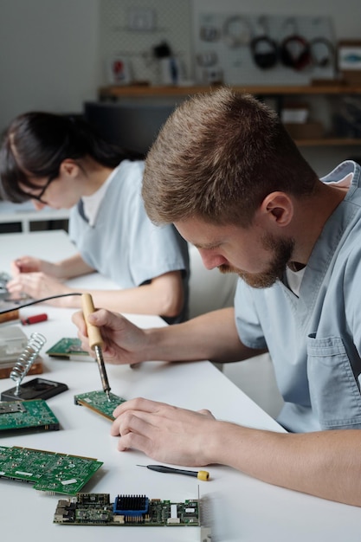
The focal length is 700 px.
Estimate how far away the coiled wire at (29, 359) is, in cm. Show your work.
Edges: (44, 336), (14, 394)
Real size: about 12.5 cm
Apparent size = sqrt((44 - 14)^2 + (394 - 336)^2) = 65 px
Depth = focal length * real size / apparent size = 700 * 12.5 / 65 = 134.6 cm
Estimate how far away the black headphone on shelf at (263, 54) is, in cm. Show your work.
Edges: (263, 35), (264, 70)
Real size: about 25.0 cm
Apparent size = sqrt((264 - 263)^2 + (70 - 35)^2) = 35 px
Depth = focal length * real size / apparent size = 700 * 25.0 / 35 = 500.0 cm
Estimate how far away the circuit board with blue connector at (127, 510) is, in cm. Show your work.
Edges: (55, 509), (199, 509)
Real size: about 18.5 cm
Apparent size = 199 - 55 = 144 px
Depth = focal length * real size / apparent size = 700 * 18.5 / 144 = 89.9 cm
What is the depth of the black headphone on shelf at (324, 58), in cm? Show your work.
Edges: (322, 37), (322, 67)
Real size: about 22.5 cm
Apparent size = 67 - 37 = 30 px
Depth = focal length * real size / apparent size = 700 * 22.5 / 30 = 525.0 cm
